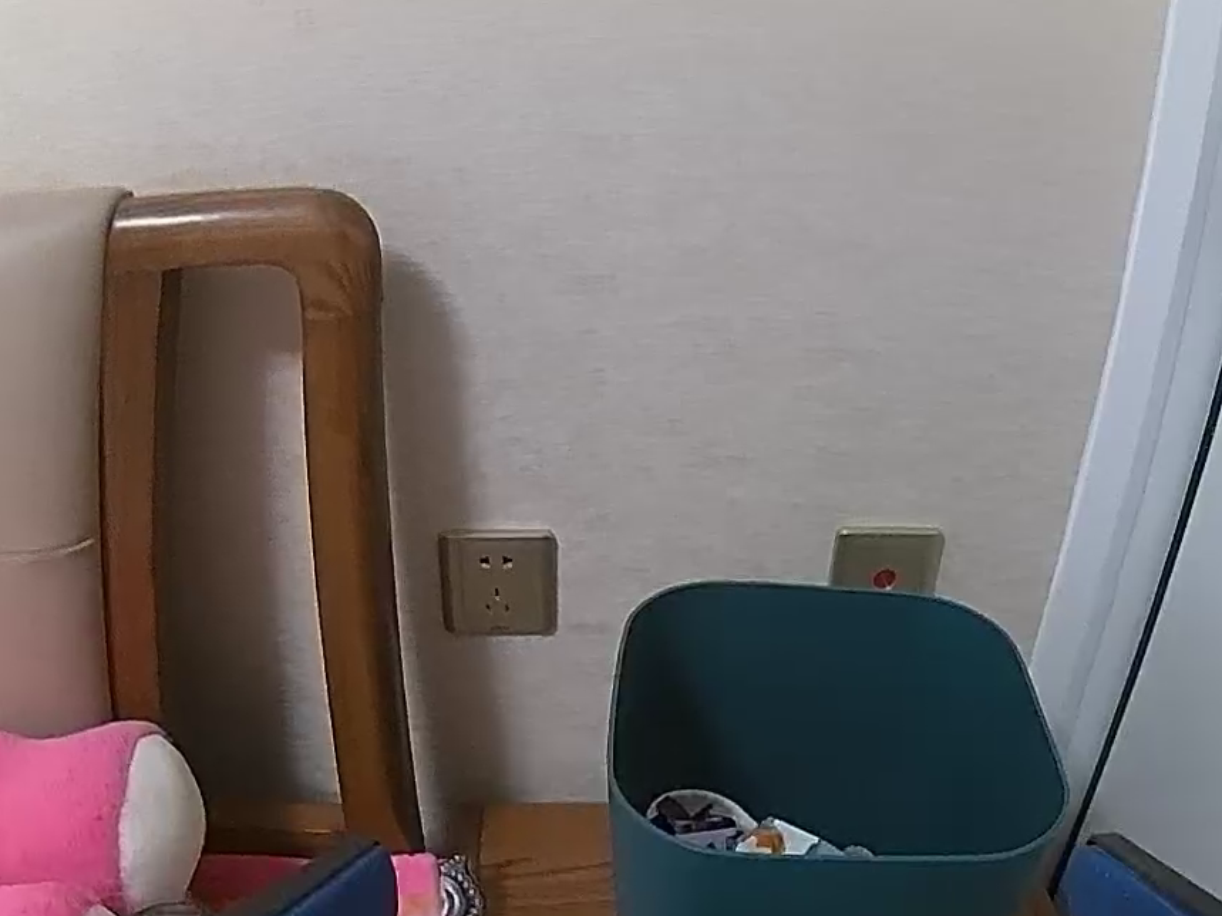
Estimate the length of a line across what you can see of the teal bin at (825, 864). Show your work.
Actual size: about 18.5 cm
Edge pixels: (613, 864), (1043, 864)
Size in pixels = 1043 - 613 = 430 px
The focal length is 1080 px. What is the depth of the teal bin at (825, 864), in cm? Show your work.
Distance from the camera = focal length * actual size / size in pixels = 1080 * 18.5 / 430 = 46.5 cm
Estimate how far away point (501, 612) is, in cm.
72.3
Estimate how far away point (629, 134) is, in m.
0.57
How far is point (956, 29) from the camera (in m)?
0.57
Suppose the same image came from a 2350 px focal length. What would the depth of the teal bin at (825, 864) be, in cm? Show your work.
Distance from the camera = focal length * actual size / size in pixels = 2350 * 18.5 / 430 = 101.1 cm
